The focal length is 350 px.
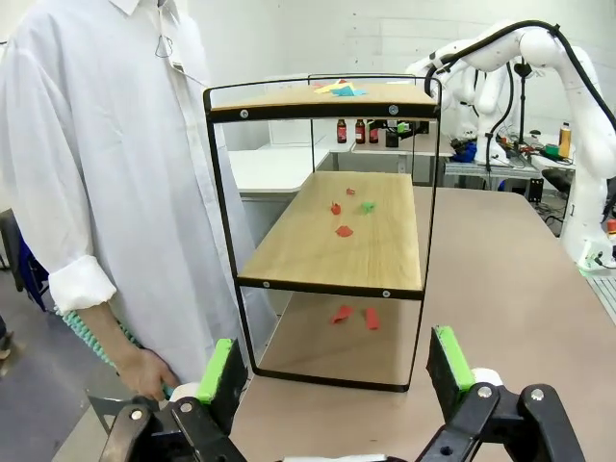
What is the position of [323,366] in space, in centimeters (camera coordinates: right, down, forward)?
(1.7, 17.8, 46.1)

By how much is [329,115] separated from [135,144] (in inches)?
12.15

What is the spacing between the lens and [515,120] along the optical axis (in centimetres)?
250.8

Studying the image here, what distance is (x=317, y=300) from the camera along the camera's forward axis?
0.595 m

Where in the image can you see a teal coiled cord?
(90, 338)

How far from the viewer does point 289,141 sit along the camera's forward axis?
2153mm

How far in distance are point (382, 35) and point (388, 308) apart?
9.372ft

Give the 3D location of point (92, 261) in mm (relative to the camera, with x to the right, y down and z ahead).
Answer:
(-325, 36, 448)

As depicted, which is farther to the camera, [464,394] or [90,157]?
[90,157]

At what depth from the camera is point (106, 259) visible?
18.37 inches

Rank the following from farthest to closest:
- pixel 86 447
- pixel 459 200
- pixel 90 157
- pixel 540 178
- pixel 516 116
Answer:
pixel 516 116, pixel 540 178, pixel 86 447, pixel 459 200, pixel 90 157

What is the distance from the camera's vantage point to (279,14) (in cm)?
267.0

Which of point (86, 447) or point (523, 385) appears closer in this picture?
point (523, 385)

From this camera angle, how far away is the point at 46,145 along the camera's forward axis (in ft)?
1.163

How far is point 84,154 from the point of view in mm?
404

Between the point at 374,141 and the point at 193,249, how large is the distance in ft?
6.373

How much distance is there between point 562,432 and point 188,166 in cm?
53.6

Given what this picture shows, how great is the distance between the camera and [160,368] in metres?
0.542

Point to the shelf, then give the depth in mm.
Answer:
[357, 256], 401 mm
